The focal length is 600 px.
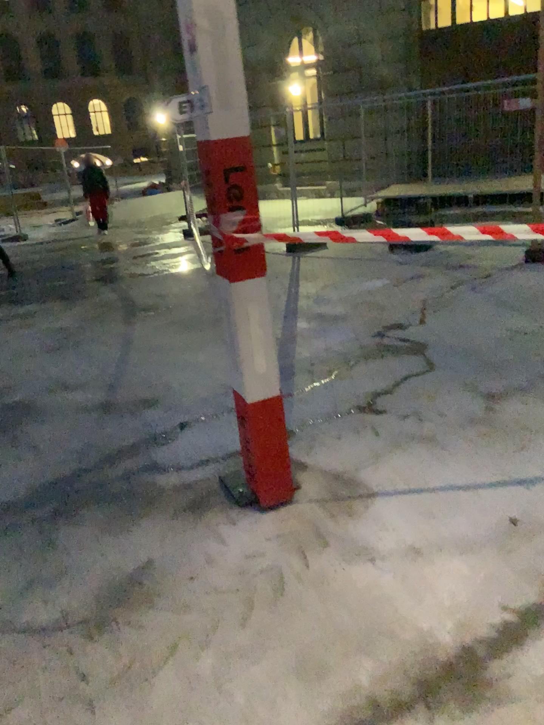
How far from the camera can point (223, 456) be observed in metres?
3.12

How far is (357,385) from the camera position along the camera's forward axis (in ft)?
12.8

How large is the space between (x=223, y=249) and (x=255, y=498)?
1.10m

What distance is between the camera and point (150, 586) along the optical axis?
7.23 feet

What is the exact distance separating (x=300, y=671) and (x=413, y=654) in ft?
1.14

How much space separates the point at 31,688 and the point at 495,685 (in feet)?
4.49

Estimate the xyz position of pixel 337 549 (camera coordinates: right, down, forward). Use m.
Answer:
(0.26, 0.75, 2.32)

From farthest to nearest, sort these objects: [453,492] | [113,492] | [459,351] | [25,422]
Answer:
[459,351] > [25,422] > [113,492] > [453,492]

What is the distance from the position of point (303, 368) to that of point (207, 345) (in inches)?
36.3

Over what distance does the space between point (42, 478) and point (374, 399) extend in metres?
1.92

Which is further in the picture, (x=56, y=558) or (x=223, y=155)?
(x=56, y=558)

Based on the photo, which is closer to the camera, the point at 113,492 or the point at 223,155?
the point at 223,155

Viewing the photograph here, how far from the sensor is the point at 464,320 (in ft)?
16.3

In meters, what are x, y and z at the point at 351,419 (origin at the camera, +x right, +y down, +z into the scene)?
(0.46, 0.37, 3.43)

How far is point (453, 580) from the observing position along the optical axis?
2119 millimetres

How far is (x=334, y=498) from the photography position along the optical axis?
2.66m

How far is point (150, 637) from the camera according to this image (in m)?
1.97

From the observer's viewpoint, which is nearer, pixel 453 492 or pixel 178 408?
pixel 453 492

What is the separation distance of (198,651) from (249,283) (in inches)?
49.6

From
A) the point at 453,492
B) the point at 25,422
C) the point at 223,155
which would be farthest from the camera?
the point at 25,422

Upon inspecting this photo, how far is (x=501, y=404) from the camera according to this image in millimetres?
3416

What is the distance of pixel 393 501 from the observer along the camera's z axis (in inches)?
102

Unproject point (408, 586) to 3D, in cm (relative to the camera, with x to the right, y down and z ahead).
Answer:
(48, 81, 211)
